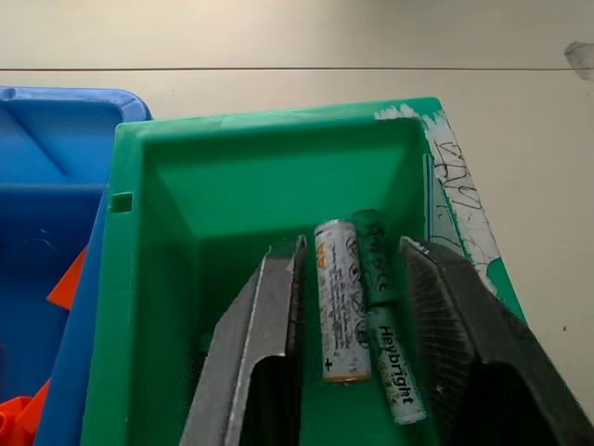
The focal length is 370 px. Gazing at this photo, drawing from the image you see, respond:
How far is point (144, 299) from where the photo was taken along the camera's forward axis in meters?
0.109

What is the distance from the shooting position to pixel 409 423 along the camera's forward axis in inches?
5.70

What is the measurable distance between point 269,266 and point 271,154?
0.072 meters

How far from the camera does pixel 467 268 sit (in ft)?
0.236

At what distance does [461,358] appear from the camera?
0.198 feet

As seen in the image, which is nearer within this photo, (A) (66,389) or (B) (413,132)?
(A) (66,389)

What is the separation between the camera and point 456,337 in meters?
0.062

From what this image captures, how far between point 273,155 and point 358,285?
60mm

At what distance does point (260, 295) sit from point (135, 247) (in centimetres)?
5.9

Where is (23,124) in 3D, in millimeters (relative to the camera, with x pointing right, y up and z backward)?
(-123, 45, -165)

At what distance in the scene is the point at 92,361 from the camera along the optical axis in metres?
0.094

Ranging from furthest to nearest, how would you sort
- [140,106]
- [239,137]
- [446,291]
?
[140,106] → [239,137] → [446,291]

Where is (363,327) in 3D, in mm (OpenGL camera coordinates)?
(27, -39, -137)

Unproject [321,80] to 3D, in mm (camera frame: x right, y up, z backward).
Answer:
(21, 103, -263)

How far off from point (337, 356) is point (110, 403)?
7.7cm

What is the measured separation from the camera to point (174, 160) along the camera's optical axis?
0.132 m

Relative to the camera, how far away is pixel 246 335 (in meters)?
0.062

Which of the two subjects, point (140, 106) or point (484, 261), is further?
point (140, 106)

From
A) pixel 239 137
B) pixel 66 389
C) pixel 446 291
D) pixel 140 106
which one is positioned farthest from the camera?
pixel 140 106

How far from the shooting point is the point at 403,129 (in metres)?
0.136

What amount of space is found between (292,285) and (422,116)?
0.096 metres

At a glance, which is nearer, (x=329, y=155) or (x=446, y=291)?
(x=446, y=291)

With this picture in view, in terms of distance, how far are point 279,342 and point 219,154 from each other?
0.292 ft
